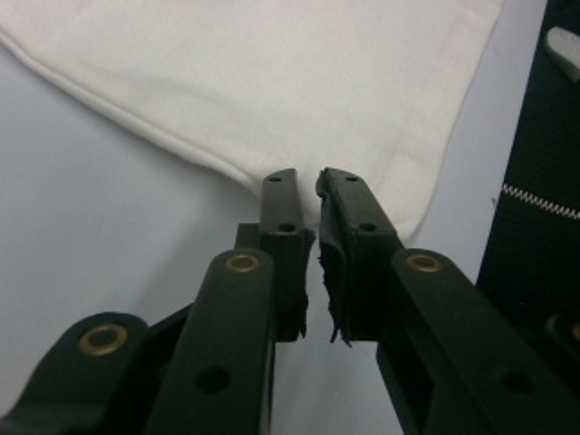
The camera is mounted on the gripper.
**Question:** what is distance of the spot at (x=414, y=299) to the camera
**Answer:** approx. 6.7 cm

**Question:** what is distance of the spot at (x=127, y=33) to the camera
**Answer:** approx. 11.6 cm

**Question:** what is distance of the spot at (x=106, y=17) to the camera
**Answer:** approx. 11.5 cm

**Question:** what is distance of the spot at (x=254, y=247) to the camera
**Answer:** approx. 8.5 cm

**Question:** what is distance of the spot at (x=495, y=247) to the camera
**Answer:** approx. 19.3 cm

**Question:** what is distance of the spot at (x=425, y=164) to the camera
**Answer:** approx. 14.2 cm

